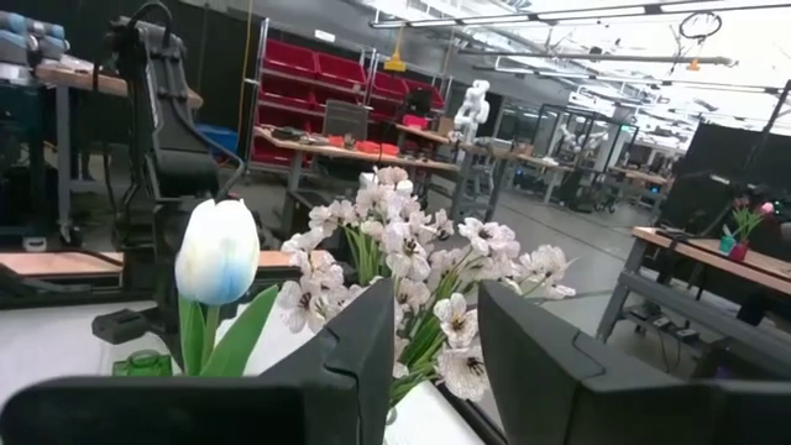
Looking at this image, is the flower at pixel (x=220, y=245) too wide for a gripper whose fingers open to 17 millimetres?
A) Yes B) No
A
In the photo, compared with the broad leaf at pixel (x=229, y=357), is the flower down or up?
A) down B) up
B
Picture the camera frozen in place: which way must the broad leaf move to reach the horizontal centre of the image?
A) left B) right
B
Would the flower need to be nudged right or left to be horizontally centred in the image?
A) right B) left
A
